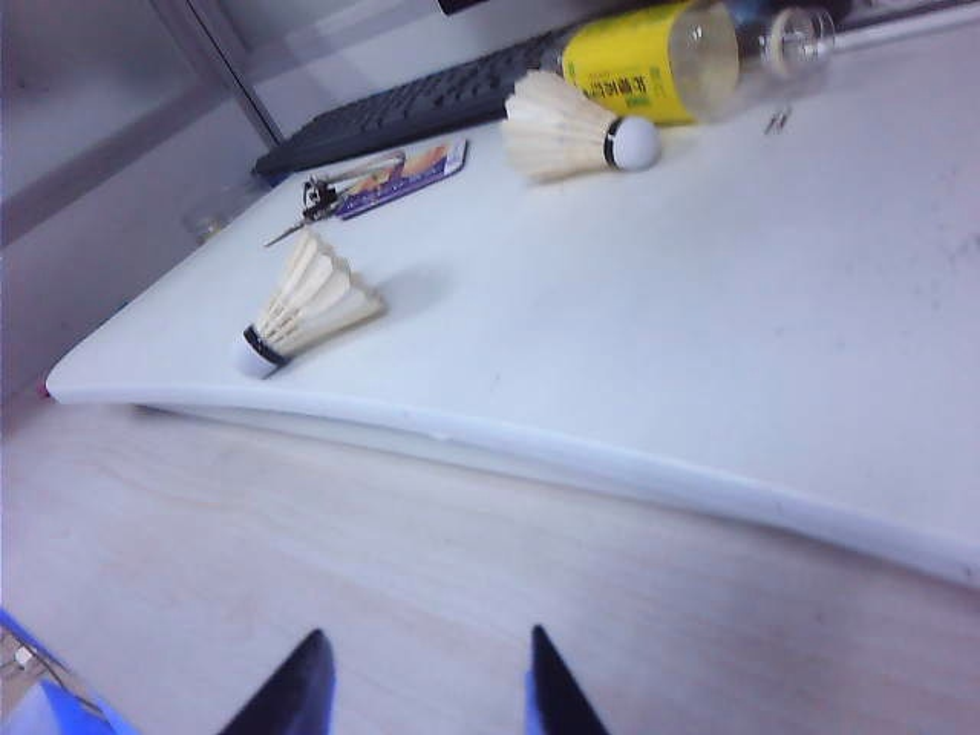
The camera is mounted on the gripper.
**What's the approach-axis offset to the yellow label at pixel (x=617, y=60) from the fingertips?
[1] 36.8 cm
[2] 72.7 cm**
1

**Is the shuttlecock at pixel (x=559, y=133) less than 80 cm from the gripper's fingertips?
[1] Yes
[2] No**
1

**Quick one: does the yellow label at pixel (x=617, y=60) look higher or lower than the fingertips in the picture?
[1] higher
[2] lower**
1

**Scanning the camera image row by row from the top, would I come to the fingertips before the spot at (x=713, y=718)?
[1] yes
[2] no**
1

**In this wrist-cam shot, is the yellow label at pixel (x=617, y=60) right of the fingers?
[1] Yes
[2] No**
1

